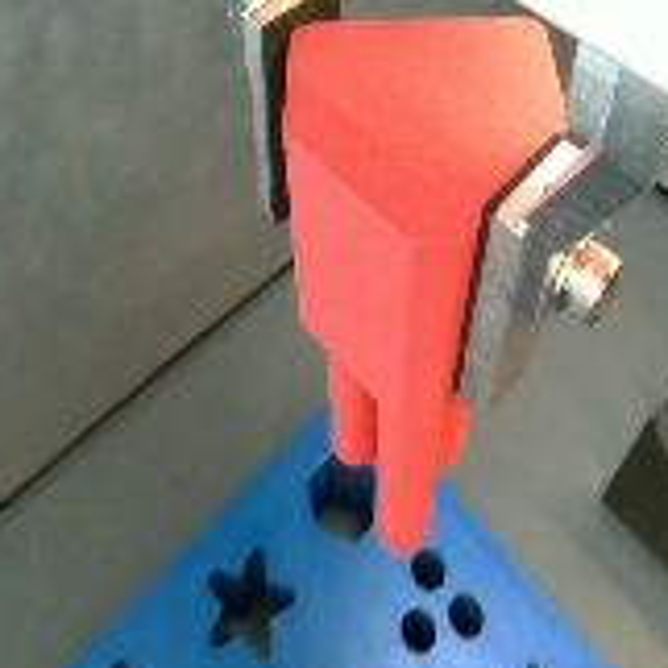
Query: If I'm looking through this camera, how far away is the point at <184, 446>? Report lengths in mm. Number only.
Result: 426
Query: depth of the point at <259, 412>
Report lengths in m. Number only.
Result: 0.441
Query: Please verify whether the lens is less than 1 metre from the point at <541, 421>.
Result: yep
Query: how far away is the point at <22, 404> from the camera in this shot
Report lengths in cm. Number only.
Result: 40.3
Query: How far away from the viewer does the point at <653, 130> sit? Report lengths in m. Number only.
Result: 0.094
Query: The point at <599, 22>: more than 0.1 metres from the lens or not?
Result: nope
